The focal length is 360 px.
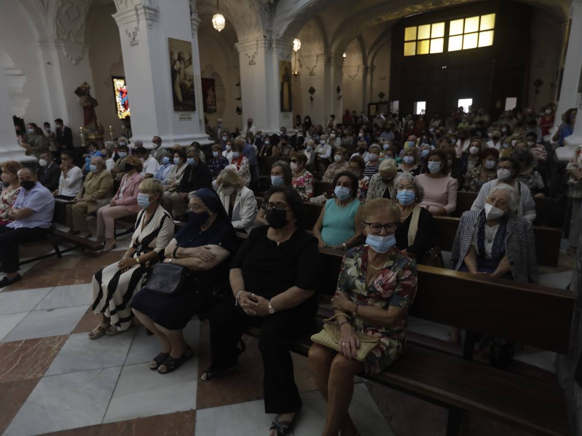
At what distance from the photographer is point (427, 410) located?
211cm

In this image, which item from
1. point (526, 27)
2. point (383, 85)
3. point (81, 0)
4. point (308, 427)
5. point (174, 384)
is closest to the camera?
point (308, 427)

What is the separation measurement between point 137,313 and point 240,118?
670 inches

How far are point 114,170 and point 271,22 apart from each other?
27.1ft

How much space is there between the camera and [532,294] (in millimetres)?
1763

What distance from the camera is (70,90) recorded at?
11275 millimetres

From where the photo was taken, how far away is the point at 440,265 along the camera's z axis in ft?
10.1

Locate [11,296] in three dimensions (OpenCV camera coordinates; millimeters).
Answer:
(-2890, 815, 3697)

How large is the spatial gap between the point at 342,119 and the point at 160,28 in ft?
39.1

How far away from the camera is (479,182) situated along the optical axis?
495 centimetres

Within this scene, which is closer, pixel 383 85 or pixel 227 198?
pixel 227 198

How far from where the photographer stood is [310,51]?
55.2 ft

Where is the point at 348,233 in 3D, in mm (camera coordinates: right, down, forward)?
(510, 140, 3238)

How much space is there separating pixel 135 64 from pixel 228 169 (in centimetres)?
603

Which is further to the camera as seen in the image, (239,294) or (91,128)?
(91,128)

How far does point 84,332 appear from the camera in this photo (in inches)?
118

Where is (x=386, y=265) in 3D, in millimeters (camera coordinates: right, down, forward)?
(503, 251, 1914)

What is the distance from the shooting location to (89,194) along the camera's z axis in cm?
536

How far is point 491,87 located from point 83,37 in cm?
1732

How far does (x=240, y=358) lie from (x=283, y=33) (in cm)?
1210

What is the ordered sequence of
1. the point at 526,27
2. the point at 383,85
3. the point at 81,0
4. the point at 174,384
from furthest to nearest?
the point at 383,85 → the point at 526,27 → the point at 81,0 → the point at 174,384

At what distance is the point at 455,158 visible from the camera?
18.4ft

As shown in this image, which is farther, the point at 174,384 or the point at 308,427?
the point at 174,384
